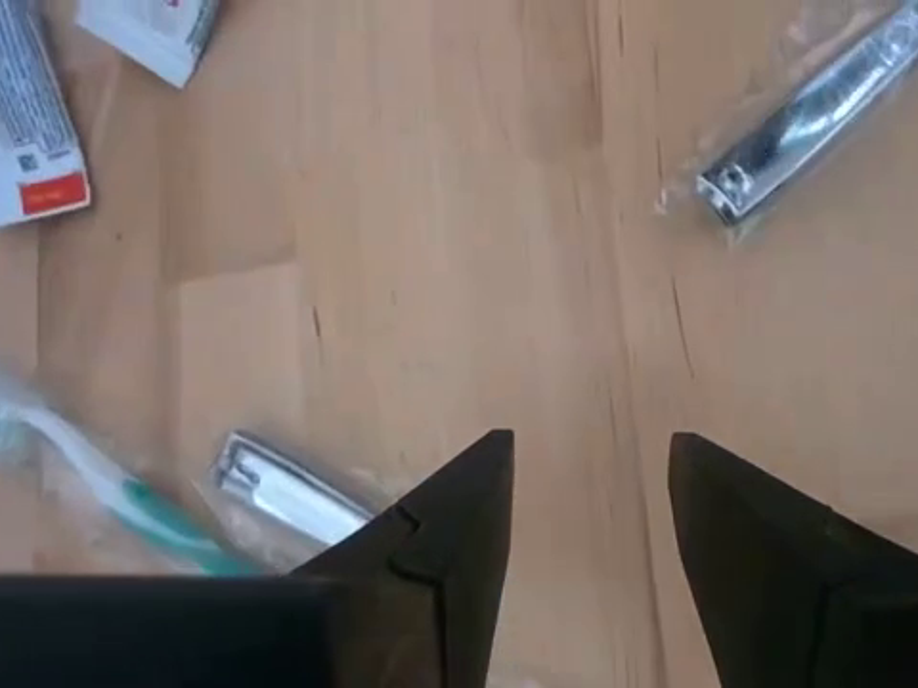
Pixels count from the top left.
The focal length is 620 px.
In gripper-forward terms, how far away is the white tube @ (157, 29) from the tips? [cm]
11.7 centimetres
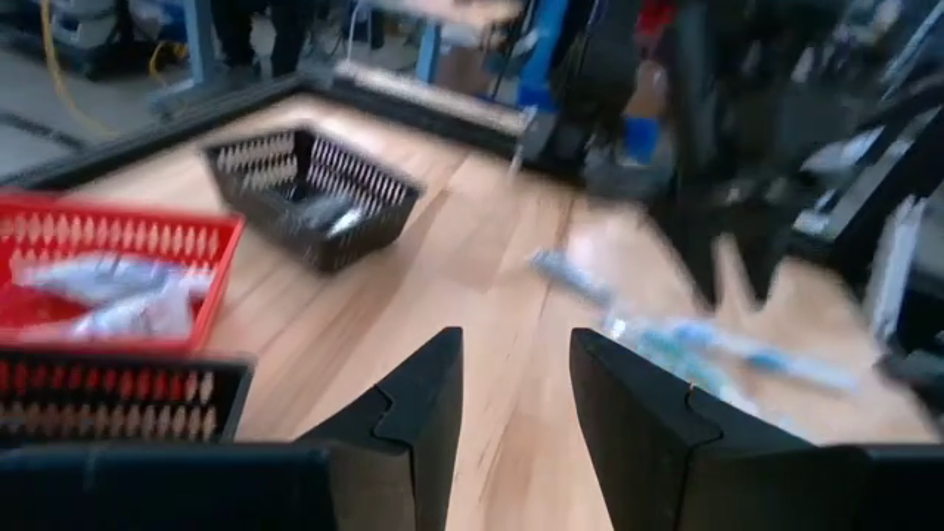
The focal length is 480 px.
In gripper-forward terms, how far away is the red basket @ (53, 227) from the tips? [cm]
18.5 centimetres
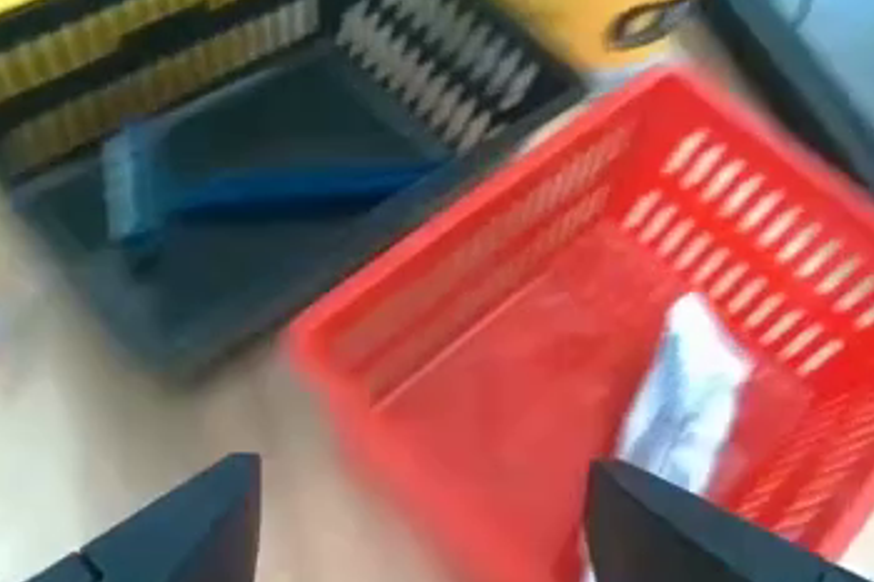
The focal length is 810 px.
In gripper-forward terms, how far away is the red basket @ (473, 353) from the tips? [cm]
12.7 centimetres
